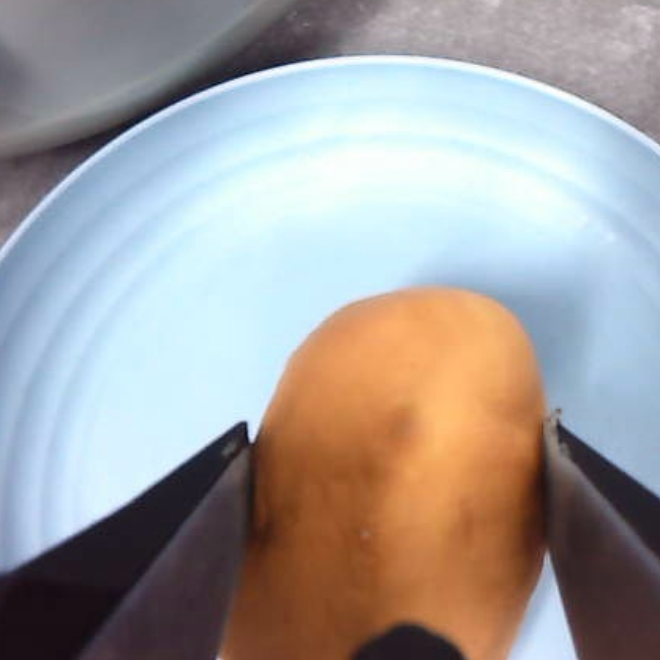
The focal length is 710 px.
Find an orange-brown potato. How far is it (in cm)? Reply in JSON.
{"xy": [397, 512], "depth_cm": 10.2}
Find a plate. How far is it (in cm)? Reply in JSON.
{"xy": [135, 324], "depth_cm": 18.2}
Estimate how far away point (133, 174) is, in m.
0.176
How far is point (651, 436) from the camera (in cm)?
16.8
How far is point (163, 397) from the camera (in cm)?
17.9
